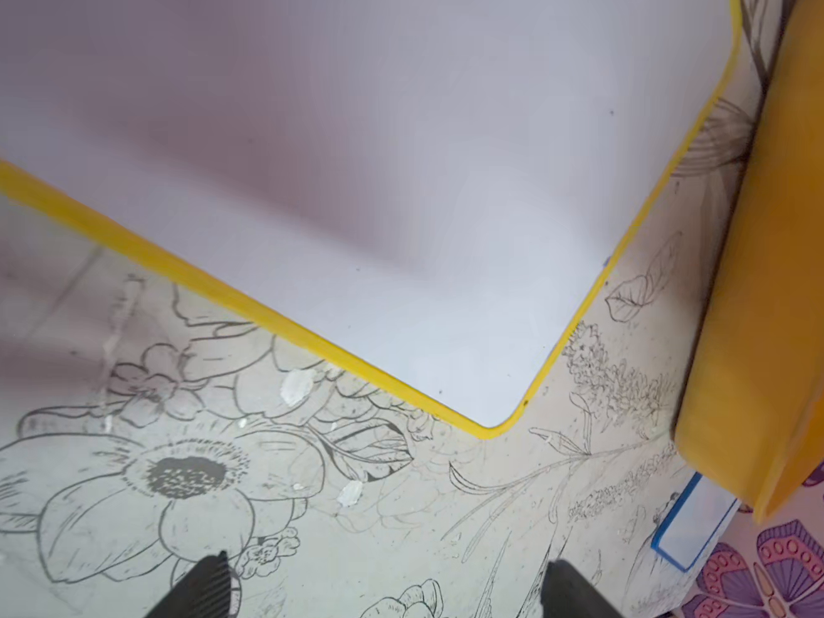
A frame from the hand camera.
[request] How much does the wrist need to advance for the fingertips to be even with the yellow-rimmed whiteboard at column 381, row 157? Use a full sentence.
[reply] To be level with the yellow-rimmed whiteboard at column 381, row 157, the gripper must still advance 7.5 cm.
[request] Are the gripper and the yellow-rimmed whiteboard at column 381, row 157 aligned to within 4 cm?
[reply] No
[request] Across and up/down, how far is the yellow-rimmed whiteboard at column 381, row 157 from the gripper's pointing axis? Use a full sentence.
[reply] In the gripper frame, pointing the fingers straight at the yellow-rimmed whiteboard at column 381, row 157 calls for a shift of 0.2 cm left and 7.8 cm up.
